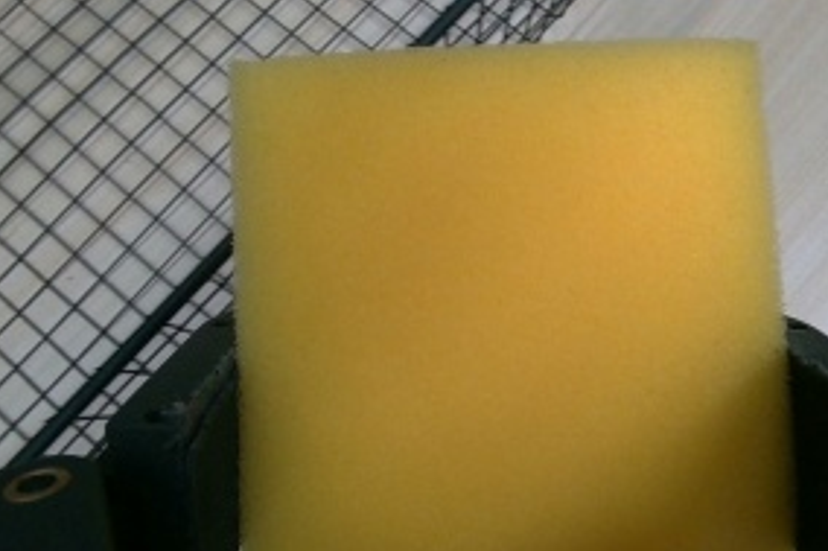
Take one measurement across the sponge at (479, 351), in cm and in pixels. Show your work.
Physical size ~ 6.4 cm
Edges: (241, 358), (783, 343)
Size in pixels = sqrt((783 - 241)**2 + (358 - 343)**2) = 542 px
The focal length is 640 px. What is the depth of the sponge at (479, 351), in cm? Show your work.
Distance from the camera = focal length * physical size / size in pixels = 640 * 6.4 / 542 = 7.6 cm
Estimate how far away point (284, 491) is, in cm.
7.1
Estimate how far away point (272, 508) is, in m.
0.07
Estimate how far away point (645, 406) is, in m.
0.07
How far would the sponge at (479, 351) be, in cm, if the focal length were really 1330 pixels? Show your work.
Distance from the camera = focal length * physical size / size in pixels = 1330 * 6.4 / 542 = 15.7 cm
